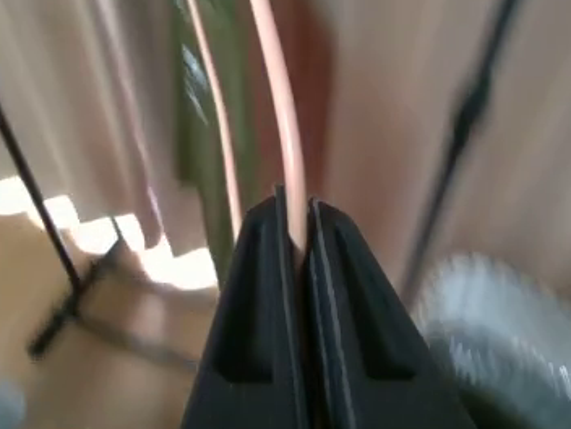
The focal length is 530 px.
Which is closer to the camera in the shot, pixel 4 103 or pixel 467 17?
pixel 467 17

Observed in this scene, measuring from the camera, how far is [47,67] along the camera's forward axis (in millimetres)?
920

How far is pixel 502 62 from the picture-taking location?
28.27 inches

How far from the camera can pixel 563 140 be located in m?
0.788

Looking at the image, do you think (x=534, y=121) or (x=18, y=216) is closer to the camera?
(x=534, y=121)

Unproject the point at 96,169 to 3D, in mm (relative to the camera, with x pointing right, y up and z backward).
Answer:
(-413, 97, -1138)

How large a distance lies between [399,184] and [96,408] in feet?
2.569

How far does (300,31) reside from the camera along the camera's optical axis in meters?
0.758

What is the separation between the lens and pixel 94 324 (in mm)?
1211

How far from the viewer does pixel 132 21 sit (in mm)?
803

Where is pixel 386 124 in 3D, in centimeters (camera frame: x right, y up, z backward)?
(16.0, 14.2, -85.1)

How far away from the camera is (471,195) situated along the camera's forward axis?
925 mm

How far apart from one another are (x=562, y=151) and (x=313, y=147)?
0.382 m

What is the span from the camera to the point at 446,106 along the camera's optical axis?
79.5cm

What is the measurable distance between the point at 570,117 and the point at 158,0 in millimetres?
603

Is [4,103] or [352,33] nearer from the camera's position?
[352,33]

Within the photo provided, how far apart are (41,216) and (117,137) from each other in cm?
46.7

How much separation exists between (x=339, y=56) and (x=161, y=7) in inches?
10.51

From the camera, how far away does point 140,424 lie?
1078 mm

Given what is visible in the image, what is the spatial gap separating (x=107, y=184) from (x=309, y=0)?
2.176 ft

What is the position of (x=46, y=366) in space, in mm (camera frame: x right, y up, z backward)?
(-543, -345, -1153)
